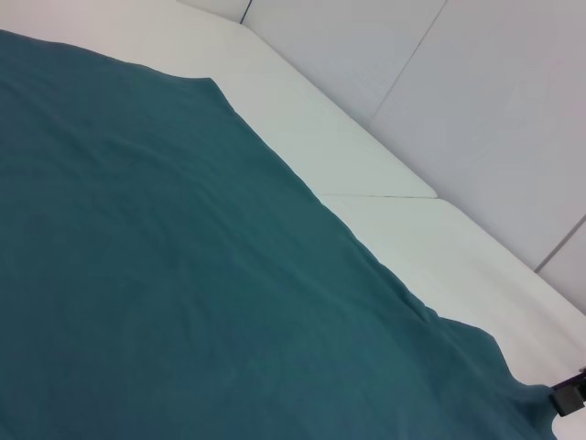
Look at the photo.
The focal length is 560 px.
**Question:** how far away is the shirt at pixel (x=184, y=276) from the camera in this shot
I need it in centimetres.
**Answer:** Close to 40.0 cm.

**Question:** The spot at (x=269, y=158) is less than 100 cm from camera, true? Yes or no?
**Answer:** yes

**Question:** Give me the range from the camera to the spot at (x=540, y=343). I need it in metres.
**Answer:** Somewhere near 0.627 m.

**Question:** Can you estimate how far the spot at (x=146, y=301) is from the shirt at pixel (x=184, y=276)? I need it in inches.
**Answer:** approx 1.8 in

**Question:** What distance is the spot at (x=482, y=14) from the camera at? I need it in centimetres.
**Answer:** Close to 87.3 cm.

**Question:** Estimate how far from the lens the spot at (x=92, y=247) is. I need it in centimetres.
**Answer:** Its depth is about 37.7 cm.

